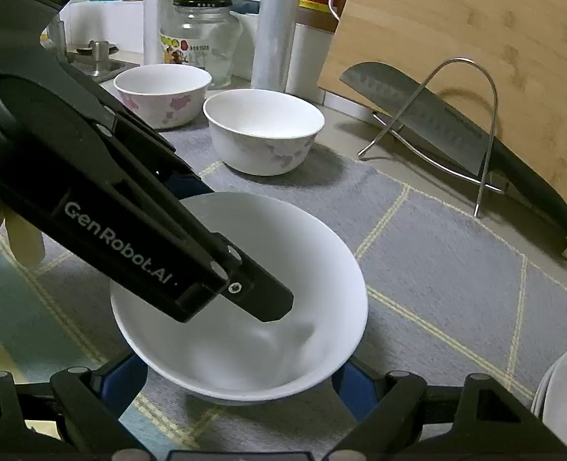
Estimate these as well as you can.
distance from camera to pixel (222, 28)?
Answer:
441 millimetres.
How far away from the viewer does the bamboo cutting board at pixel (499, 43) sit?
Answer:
298 millimetres.
